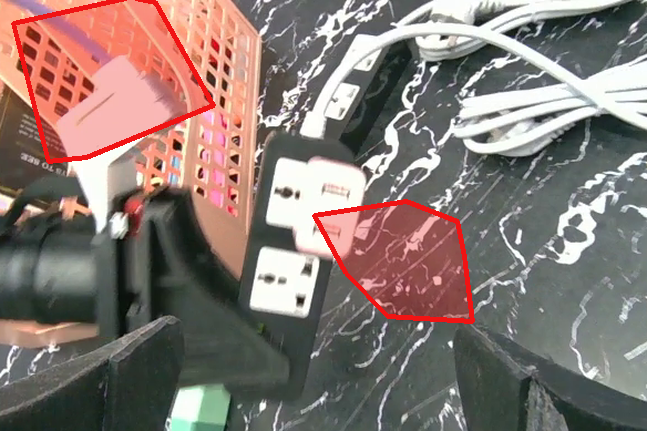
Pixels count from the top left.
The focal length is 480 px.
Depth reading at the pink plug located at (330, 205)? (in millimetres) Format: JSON {"estimate_mm": 222}
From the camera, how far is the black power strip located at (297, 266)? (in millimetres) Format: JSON {"estimate_mm": 258}
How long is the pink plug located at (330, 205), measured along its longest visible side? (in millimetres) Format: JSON {"estimate_mm": 44}
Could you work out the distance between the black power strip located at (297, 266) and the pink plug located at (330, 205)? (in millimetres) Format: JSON {"estimate_mm": 49}
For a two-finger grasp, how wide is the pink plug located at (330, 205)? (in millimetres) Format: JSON {"estimate_mm": 26}
